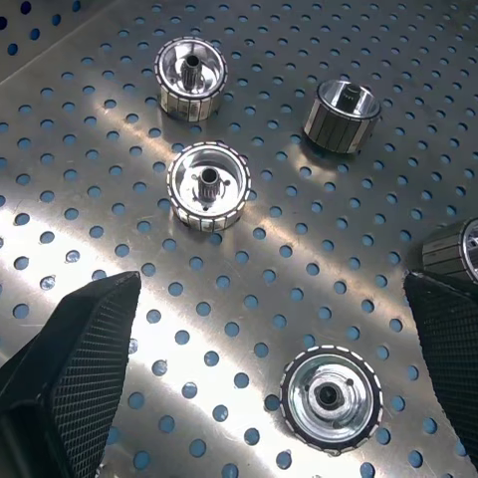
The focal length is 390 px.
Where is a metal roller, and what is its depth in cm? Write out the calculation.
Location: (345, 114)
Endpoints: (331, 149), (355, 84)
Span in the image = sqrt((355 - 331)^2 + (149 - 84)^2) = 69 px
True span ≈ 3.8 cm
Depth = focal length * true span / span in the image = 390 * 3.8 / 69 = 21.5 cm
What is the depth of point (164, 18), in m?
0.254
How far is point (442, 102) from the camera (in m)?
0.262
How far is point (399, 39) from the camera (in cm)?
28.1
